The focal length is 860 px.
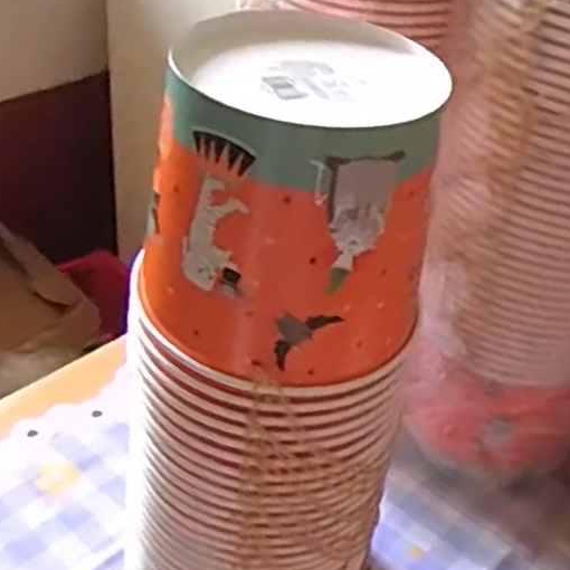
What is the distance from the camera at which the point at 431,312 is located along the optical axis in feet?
2.104

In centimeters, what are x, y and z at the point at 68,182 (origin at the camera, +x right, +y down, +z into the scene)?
(-33.2, -15.7, 131.9)

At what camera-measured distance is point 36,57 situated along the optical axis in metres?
1.255

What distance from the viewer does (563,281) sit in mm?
593

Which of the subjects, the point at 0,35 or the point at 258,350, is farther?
the point at 0,35

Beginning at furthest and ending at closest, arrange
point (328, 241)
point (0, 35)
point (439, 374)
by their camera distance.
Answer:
point (0, 35)
point (439, 374)
point (328, 241)

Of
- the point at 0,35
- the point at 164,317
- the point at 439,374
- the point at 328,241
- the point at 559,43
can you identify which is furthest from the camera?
the point at 0,35

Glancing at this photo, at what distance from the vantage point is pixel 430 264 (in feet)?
2.070

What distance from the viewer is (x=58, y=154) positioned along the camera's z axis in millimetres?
1277

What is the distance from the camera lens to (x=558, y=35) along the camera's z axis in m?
0.504

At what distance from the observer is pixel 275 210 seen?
38.4cm

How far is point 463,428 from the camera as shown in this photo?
672 mm

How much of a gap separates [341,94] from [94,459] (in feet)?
1.359

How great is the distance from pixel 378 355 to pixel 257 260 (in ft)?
0.286

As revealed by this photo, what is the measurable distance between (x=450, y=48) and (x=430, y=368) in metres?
0.232

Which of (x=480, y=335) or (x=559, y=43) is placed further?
(x=480, y=335)

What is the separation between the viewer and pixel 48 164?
1.275m

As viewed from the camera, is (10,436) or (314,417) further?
(10,436)

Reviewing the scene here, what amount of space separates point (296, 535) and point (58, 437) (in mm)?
309

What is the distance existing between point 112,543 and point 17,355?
0.432 m

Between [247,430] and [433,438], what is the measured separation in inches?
10.97

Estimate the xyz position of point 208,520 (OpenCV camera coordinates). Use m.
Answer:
(-0.044, 0.136, 0.493)

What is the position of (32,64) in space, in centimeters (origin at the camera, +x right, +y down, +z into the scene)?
(-36.9, -32.3, 126.2)
